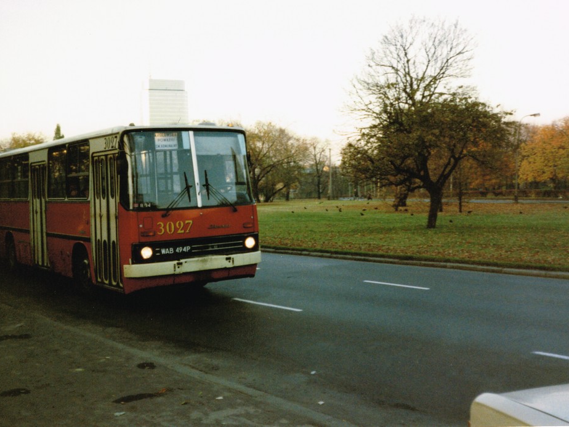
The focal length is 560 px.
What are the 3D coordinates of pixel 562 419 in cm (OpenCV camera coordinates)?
(105, 78, 211)

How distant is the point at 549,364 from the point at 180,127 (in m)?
6.85

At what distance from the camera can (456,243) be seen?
803 inches

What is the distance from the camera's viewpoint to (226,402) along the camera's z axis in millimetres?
5147

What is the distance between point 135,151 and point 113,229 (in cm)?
143

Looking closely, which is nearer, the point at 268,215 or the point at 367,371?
the point at 367,371

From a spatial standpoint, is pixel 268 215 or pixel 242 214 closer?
pixel 242 214

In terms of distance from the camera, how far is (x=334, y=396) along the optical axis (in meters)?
5.50

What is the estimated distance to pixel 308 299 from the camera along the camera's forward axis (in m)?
10.8

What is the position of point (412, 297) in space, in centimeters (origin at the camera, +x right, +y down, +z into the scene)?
(250, 163, 1086)

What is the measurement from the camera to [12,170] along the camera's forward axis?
49.3 ft

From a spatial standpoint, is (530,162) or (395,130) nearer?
(395,130)

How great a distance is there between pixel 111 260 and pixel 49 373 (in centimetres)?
393

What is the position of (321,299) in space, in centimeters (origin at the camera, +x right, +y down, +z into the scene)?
(72, 166, 1071)

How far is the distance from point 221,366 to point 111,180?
15.6 ft

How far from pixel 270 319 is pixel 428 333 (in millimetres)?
2563

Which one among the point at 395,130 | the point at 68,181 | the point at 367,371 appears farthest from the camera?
the point at 395,130

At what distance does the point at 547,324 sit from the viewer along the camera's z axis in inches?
334

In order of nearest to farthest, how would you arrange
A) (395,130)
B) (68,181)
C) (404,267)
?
(68,181) < (404,267) < (395,130)

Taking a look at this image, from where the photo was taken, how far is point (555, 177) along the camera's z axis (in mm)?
74955

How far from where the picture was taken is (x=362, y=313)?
940cm

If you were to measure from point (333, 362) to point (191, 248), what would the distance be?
155 inches

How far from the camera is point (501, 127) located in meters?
24.1
